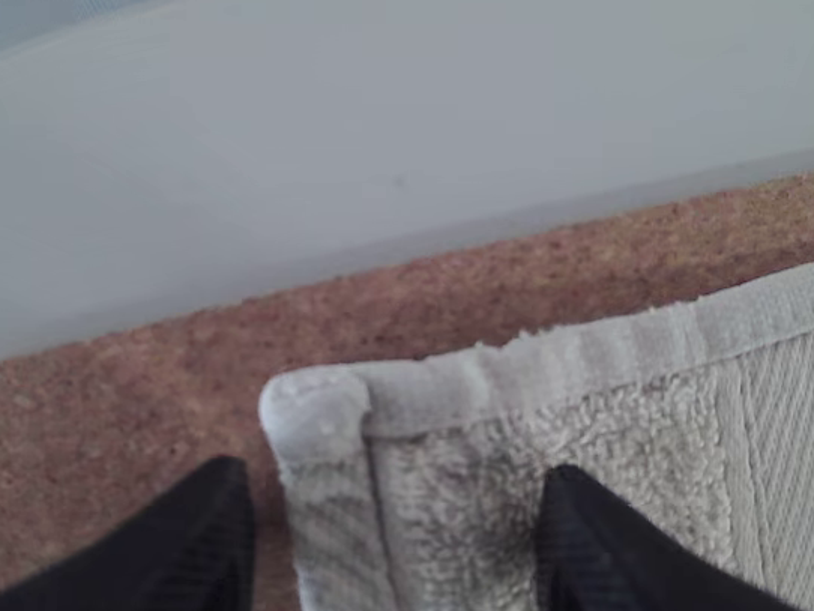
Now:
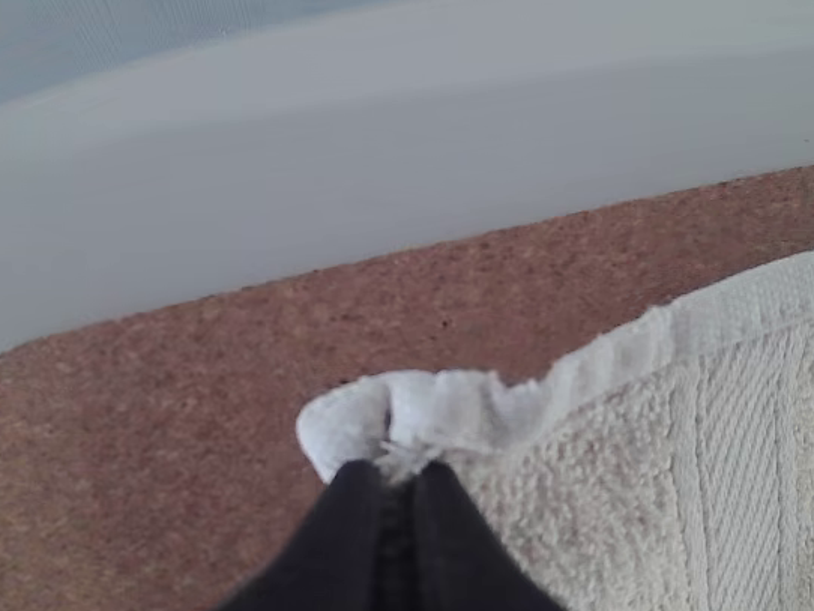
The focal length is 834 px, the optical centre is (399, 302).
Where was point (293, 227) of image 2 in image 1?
[310, 220]
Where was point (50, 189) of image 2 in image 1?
[2, 175]
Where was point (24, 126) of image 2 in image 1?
out of view
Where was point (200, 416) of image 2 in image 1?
[194, 466]
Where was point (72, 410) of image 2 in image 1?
[35, 455]
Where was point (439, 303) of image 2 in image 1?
[499, 321]
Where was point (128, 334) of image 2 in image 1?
[100, 359]
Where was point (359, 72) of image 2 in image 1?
[393, 23]
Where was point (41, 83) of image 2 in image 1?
out of view
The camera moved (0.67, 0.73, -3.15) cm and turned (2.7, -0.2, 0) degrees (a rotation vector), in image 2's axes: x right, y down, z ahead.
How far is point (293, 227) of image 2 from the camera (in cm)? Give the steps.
Same point in image 1: (310, 220)
Lens distortion: small
Without the rotation = (310, 220) rotated by (-2.7, 0.2, 0) degrees = (313, 260)
Shift in y = 260 - 227 = 33 px
Pixels from centre = 260 - 302 = -42 px
Depth = (focal length × move down - pixels from centre × move ahead) / shift = (834 × 0.73 - (-42) × (-3.15)) / 33 = (608.82 - 132.3) / 33 = 476.52 / 33 = 14.4 cm
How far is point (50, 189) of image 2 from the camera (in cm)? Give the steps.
Same point in image 1: (2, 175)
Lens distortion: too large to triangulate
Depth ≈ 14.0 cm
